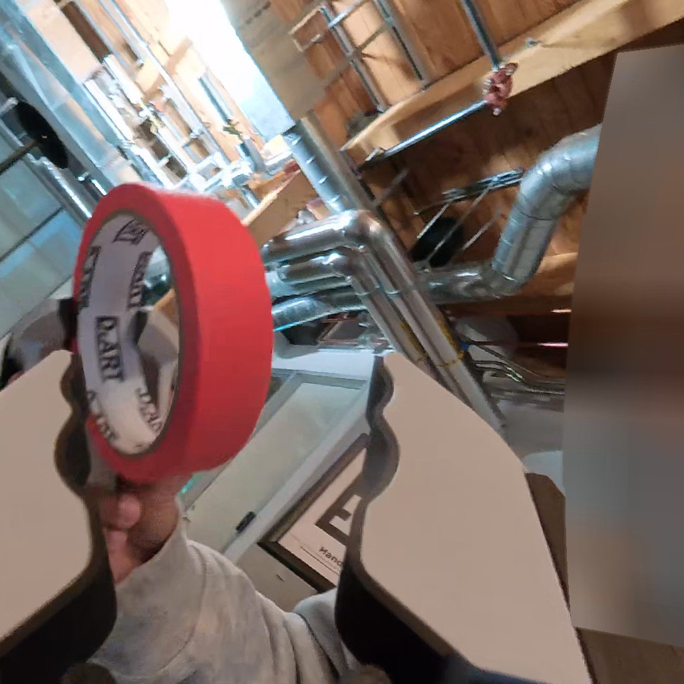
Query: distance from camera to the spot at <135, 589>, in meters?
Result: 0.27 m, roughly.
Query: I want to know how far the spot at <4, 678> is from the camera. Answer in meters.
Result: Around 0.05 m.
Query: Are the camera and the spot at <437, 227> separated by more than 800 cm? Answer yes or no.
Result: No
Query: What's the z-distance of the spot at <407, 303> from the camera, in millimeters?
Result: Close to 2988 mm.
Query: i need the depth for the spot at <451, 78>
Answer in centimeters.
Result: Roughly 302 cm.
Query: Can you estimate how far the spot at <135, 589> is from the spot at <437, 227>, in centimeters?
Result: About 353 cm apart.
